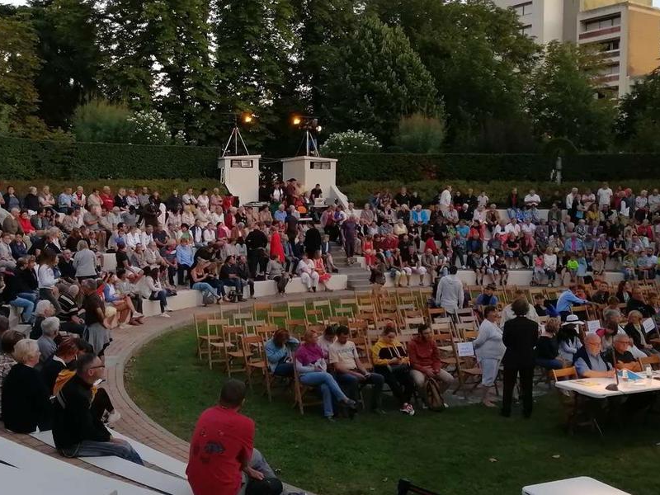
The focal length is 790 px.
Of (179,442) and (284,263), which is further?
(284,263)

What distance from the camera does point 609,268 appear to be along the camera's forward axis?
2470 centimetres

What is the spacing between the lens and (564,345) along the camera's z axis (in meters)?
11.9

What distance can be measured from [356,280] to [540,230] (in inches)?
276

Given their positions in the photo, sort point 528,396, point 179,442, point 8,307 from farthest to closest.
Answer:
point 8,307 > point 528,396 > point 179,442

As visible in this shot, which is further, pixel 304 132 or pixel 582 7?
pixel 582 7

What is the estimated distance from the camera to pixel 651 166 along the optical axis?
33.4 metres

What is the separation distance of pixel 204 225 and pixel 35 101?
15421mm

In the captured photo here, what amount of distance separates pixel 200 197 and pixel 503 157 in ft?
52.9

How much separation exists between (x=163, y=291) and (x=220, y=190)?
496 inches

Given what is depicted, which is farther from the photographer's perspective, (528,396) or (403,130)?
(403,130)

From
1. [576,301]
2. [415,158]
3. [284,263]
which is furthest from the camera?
[415,158]

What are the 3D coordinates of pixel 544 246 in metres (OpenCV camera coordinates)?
(6.56, -0.04, 24.86)

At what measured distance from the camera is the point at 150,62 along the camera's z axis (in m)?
33.4

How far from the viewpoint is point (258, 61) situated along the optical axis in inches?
1412

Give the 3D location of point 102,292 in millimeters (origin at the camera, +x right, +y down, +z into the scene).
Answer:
(-4164, 825, 14251)

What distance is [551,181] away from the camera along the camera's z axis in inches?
1340

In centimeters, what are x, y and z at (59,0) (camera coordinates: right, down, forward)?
(-1197, -1096, 3434)

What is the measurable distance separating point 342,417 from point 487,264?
14.3 meters

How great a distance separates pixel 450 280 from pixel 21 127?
20.8m

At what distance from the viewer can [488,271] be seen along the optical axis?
23.2 metres

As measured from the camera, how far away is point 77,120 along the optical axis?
30.0 meters

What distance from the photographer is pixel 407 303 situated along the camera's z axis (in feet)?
60.1
